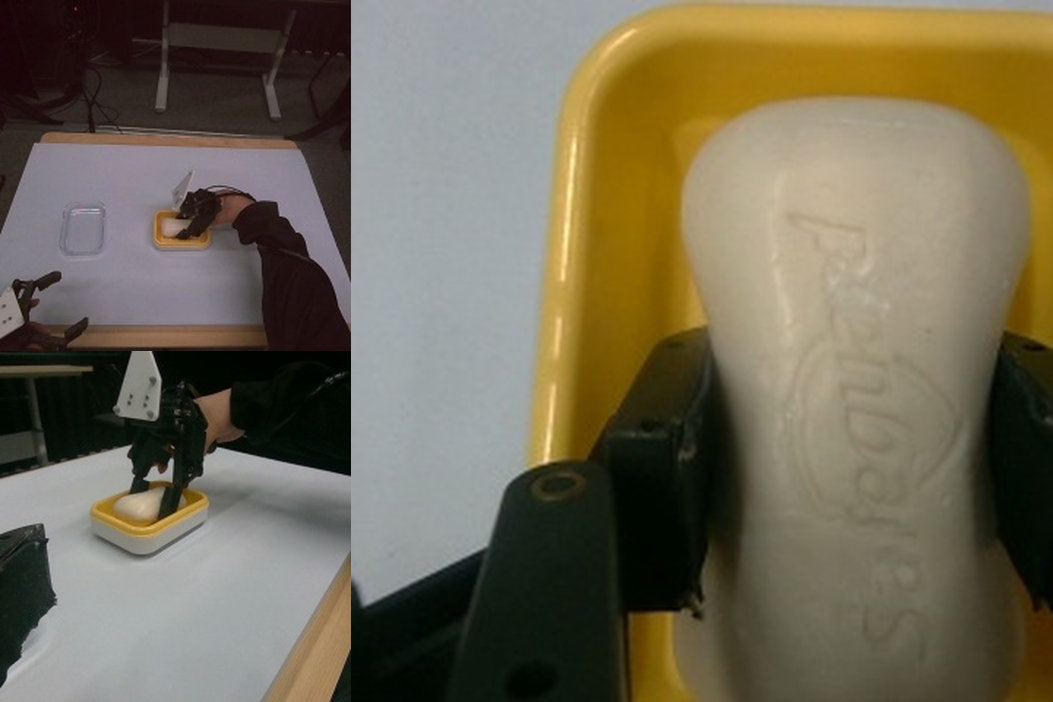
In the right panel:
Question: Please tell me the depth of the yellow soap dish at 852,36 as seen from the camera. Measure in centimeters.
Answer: The yellow soap dish at 852,36 sits about 9.5cm away.

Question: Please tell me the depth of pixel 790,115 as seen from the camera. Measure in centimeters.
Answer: Pixel 790,115 sits about 7.7cm away.

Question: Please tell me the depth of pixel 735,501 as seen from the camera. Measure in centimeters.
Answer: Pixel 735,501 sits about 7.6cm away.

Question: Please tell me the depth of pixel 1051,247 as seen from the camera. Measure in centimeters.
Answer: Pixel 1051,247 sits about 10.3cm away.

